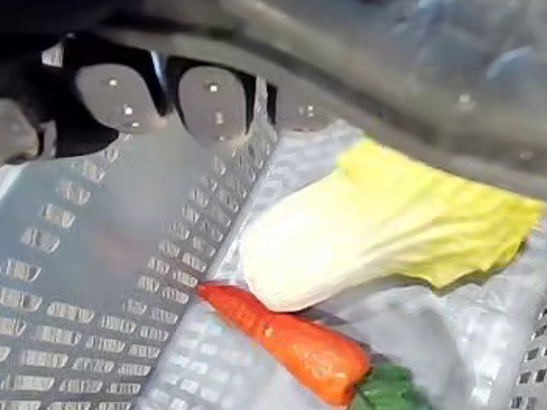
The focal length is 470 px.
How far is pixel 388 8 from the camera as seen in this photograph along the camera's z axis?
0.062 meters

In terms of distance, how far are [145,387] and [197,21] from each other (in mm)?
315

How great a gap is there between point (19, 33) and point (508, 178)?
0.066 meters

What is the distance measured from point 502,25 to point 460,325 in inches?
10.79

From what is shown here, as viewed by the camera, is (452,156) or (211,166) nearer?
(452,156)

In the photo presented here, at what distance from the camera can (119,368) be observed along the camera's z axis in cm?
30.0

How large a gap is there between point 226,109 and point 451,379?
25.9cm

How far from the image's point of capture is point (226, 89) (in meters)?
0.082

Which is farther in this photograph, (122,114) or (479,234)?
(479,234)

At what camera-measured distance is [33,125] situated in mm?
83

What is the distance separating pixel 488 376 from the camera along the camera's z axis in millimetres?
281

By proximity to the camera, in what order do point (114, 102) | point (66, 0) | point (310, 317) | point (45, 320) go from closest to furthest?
point (66, 0)
point (114, 102)
point (45, 320)
point (310, 317)

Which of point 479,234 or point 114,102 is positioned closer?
point 114,102

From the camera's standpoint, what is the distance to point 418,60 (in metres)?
0.060

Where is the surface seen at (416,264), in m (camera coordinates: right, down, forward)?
(0.085, 0.034, 0.298)

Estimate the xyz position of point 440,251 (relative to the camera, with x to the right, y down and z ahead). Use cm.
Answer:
(9.7, 2.6, 29.3)

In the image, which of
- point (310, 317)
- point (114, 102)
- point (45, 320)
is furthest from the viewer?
point (310, 317)

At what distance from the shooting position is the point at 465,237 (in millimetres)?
288

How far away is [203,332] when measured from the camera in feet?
1.093

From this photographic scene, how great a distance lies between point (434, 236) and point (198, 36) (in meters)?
0.242

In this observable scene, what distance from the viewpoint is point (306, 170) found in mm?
366

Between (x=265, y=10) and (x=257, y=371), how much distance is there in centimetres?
28.5

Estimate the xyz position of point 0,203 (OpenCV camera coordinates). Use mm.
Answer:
(-112, 0, 183)
